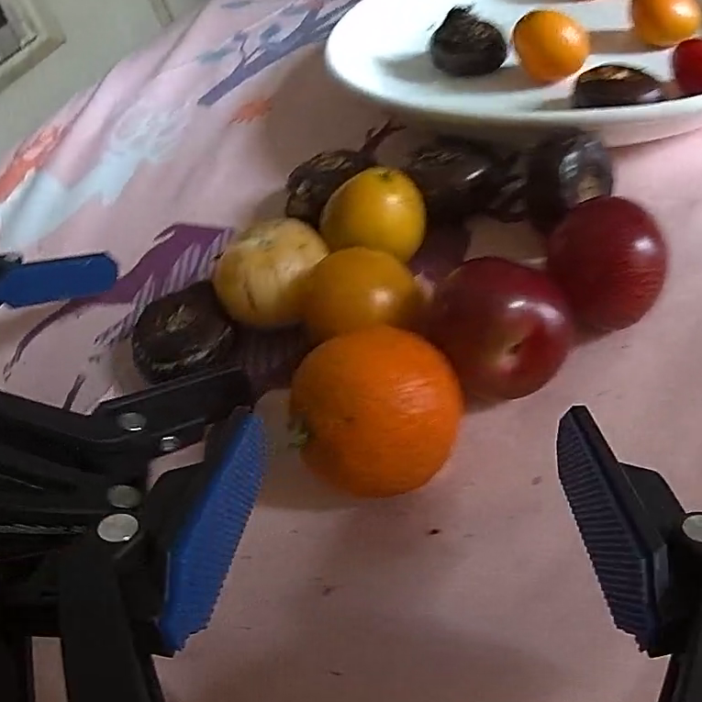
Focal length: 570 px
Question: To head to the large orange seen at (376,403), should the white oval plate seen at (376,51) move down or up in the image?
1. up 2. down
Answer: 2

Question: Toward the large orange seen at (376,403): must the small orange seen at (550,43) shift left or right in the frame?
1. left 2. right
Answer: 1

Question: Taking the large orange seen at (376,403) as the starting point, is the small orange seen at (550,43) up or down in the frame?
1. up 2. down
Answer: 1

